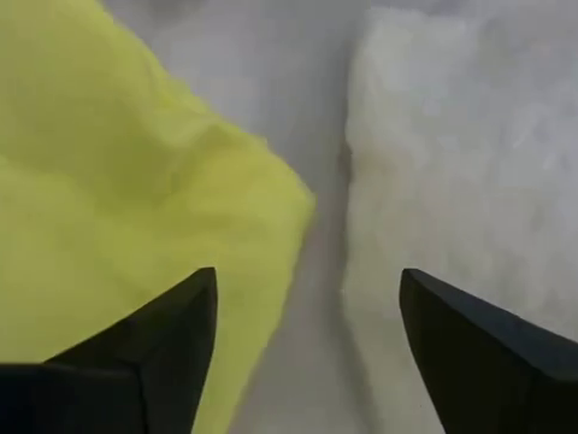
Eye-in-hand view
(1) How close are the fingertips to the yellow cloth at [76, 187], distance-wise? A rough figure will do.
Solution: about 91 mm
